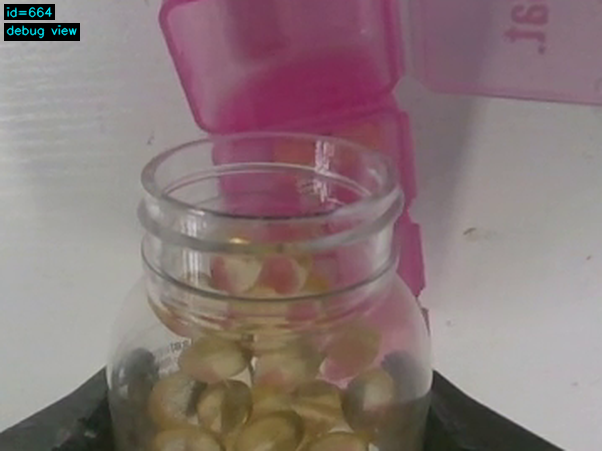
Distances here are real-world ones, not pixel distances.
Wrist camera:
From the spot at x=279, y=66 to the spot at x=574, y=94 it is 0.050m.
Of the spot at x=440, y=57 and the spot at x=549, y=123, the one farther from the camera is the spot at x=549, y=123.
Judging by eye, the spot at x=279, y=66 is 0.118m from the camera.
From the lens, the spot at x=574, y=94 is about 0.109m away.
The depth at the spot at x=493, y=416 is 0.098m.
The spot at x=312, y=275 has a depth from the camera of 0.086m.
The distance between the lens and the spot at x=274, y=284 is 0.085m.
